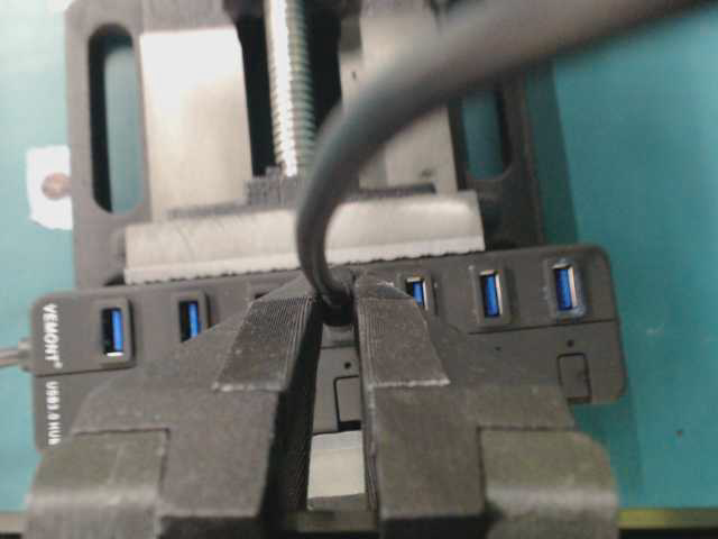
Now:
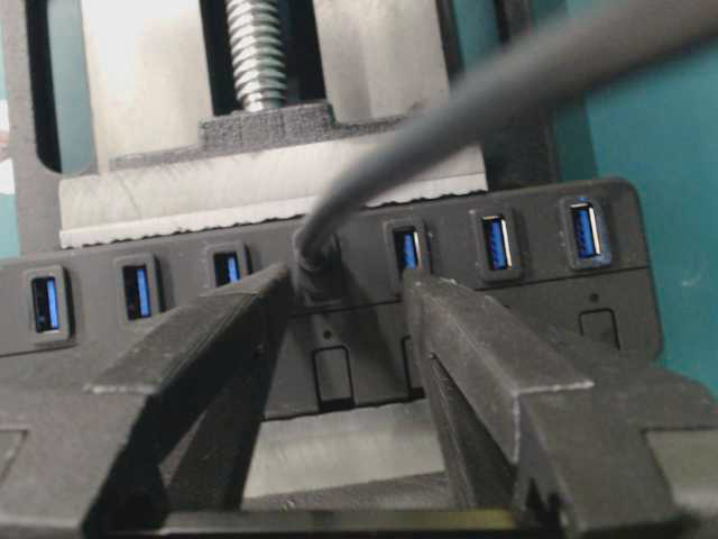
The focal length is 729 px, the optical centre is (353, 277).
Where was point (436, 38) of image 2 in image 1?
[445, 117]
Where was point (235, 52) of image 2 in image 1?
[275, 123]
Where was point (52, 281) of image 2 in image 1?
[117, 311]
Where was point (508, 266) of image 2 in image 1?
[500, 314]
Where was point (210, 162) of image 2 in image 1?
[254, 216]
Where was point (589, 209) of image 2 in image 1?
[568, 269]
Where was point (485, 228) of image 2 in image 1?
[481, 282]
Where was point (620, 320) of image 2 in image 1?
[591, 363]
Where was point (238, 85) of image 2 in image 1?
[277, 152]
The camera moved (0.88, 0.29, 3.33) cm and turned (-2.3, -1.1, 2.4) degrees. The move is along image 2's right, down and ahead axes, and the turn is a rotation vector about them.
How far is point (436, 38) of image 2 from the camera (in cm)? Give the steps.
Match in image 1: (445, 117)
Lens distortion: small
With the camera's turn undone = (445, 117) rotated by (2.3, 1.1, -2.4) degrees = (453, 82)
Shift in y = 82 − 38 = 44 px
Pixels from centre = 82 − 277 = -195 px
Depth = (focal length × move down − pixels from centre × move ahead) / shift = (729 × 0.29 − (-195) × 3.33) / 44 = (211.41 − (-649.35)) / 44 = 860.76 / 44 = 19.6 cm
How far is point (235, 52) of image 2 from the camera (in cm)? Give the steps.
Match in image 1: (275, 123)
Lens distortion: small
With the camera's turn undone = (275, 123) rotated by (2.3, 1.1, -2.4) degrees = (281, 96)
Shift in x = 281 − 235 = 46 px
Pixels from centre = 281 − 353 = -72 px
Depth = (focal length × move right − pixels from centre × move ahead) / shift = (729 × 0.88 − (-72) × 3.33) / 46 = (641.52 − (-239.76)) / 46 = 881.28 / 46 = 19.2 cm
